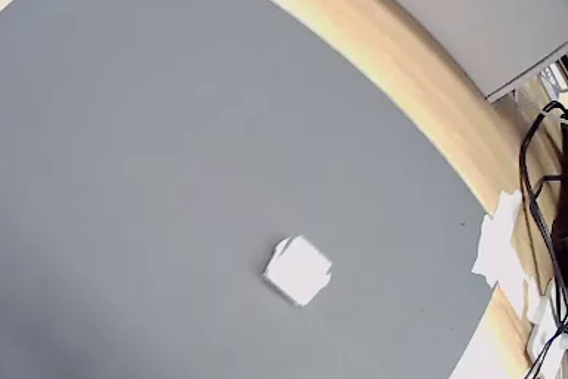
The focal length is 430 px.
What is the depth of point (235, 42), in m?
0.225
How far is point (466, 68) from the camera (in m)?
0.251
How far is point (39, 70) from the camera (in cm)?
20.4
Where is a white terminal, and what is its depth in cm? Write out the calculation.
Location: (296, 270)
Endpoints: (274, 247), (318, 291)
Size in the image = √((318 - 274)² + (291 - 247)²) = 62 px
Physical size ≈ 3.0 cm
Distance from the camera = focal length × physical size / size in the image = 430 × 3.0 / 62 = 20.8 cm
